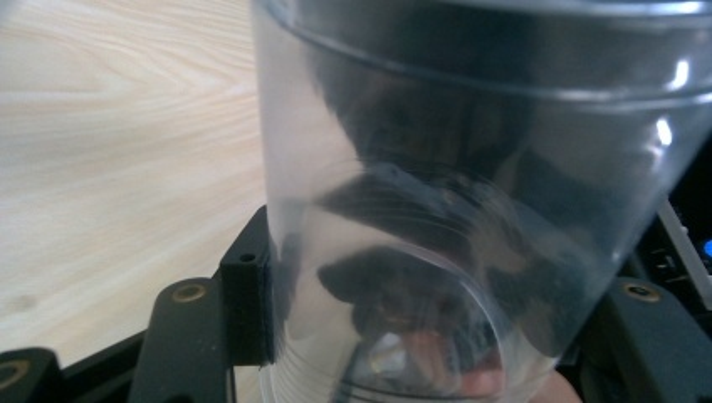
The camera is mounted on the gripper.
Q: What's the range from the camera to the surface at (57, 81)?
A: 0.170 m.
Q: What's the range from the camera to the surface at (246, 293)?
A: 0.076 m.
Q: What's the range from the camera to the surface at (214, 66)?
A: 0.286 m.
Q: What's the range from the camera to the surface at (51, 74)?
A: 0.168 m.
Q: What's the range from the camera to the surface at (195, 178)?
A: 0.222 m.
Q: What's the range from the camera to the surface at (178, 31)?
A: 0.264 m.
